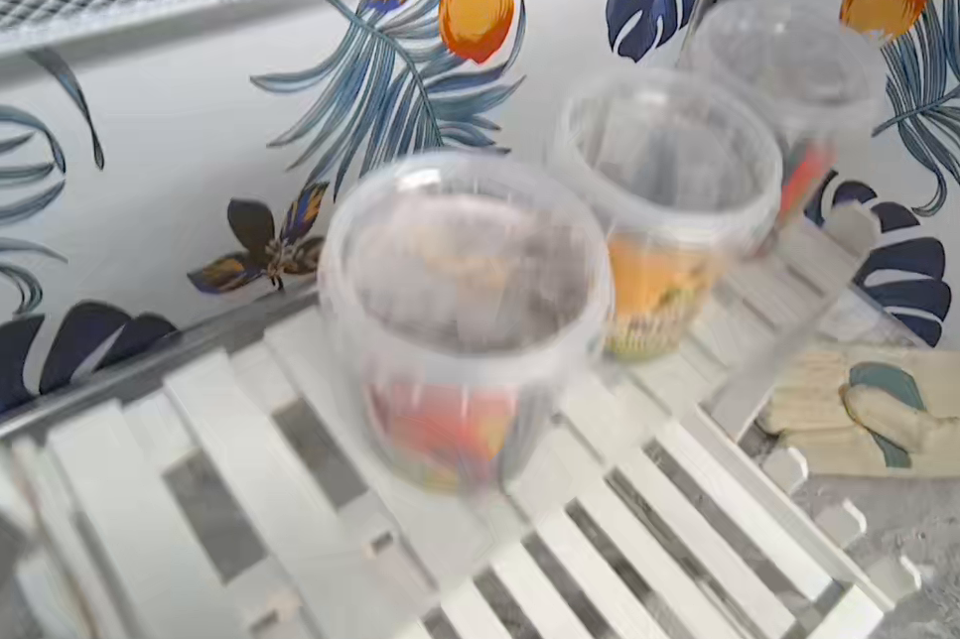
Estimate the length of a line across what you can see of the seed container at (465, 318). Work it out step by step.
Actual size: about 6.1 cm
Edge pixels: (324, 251), (577, 377)
Size in pixels = sqrt((577 - 324)^2 + (377 - 251)^2) = 283 px
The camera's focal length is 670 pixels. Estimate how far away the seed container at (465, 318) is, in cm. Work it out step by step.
Depth = focal length * actual size / size in pixels = 670 * 6.1 / 283 = 14.4 cm
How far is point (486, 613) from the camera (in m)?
0.325
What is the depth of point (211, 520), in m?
0.187
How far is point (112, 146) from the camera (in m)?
0.427
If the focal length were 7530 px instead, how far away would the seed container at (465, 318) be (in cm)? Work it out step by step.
Depth = focal length * actual size / size in pixels = 7530 * 6.1 / 283 = 162.3 cm
